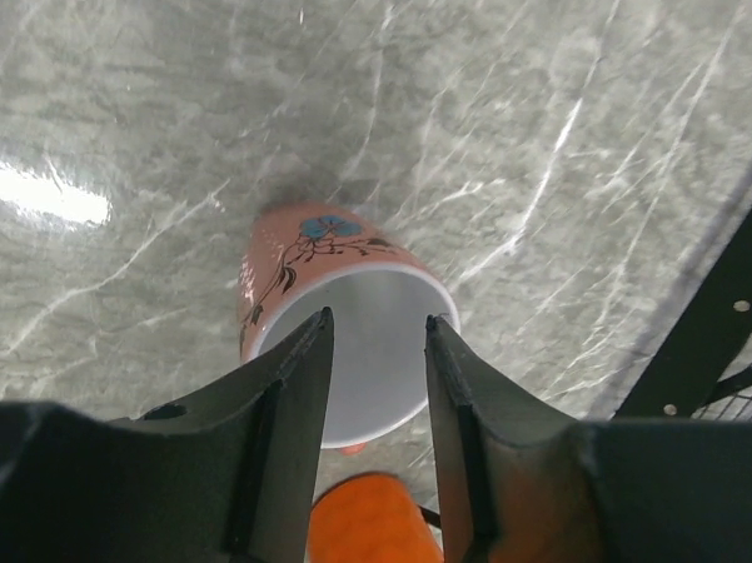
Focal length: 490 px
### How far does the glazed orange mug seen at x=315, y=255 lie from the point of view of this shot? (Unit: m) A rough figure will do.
0.17

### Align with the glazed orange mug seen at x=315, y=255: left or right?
left

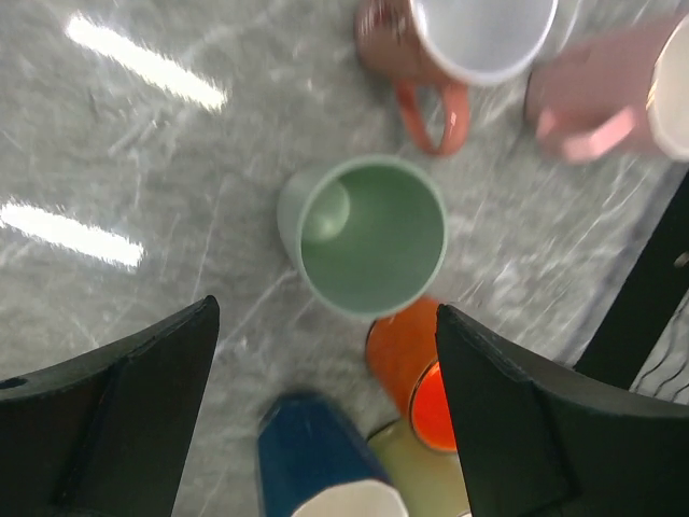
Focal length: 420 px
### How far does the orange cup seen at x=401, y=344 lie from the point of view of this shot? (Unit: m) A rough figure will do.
0.29

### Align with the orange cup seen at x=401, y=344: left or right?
right

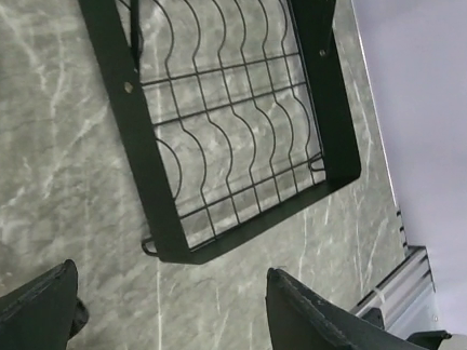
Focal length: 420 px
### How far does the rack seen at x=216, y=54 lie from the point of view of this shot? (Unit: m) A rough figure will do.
0.46

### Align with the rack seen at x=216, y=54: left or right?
right

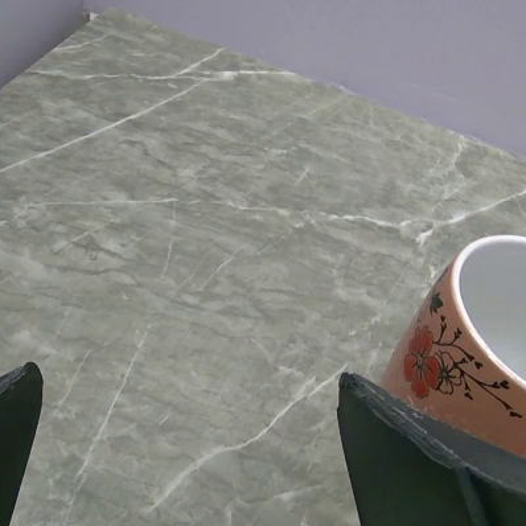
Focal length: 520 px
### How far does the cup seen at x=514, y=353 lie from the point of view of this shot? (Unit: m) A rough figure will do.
0.23

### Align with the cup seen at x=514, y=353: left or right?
right

